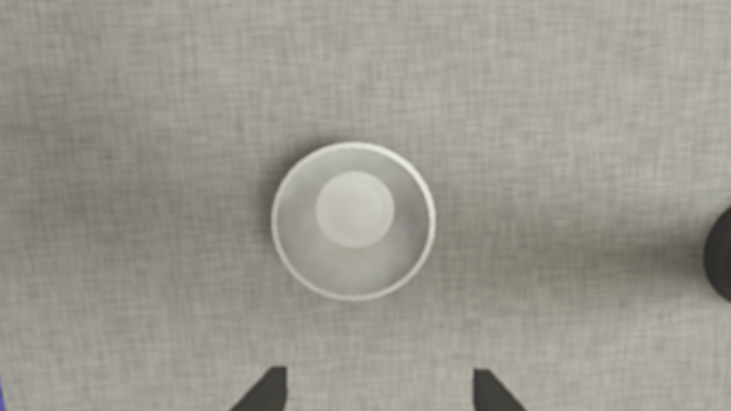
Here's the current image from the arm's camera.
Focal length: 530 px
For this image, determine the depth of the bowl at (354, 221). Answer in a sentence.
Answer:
From the viewpoint of this photo, the bowl at (354, 221) is 37.3 centimetres away.
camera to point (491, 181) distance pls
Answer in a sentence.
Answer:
Relative to the camera, point (491, 181) sits at a depth of 36.9 centimetres.
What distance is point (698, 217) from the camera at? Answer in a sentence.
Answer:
In this image, the depth of point (698, 217) is roughly 37.5 centimetres.
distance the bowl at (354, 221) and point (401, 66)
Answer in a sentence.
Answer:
A straight line from the bowl at (354, 221) to point (401, 66) would be 11.1 centimetres long.
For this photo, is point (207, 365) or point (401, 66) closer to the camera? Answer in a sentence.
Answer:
Of the two, point (207, 365) and point (401, 66), the one nearest the camera is point (401, 66).
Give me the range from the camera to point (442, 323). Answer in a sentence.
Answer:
The camera depth at point (442, 323) is 39.6 centimetres.
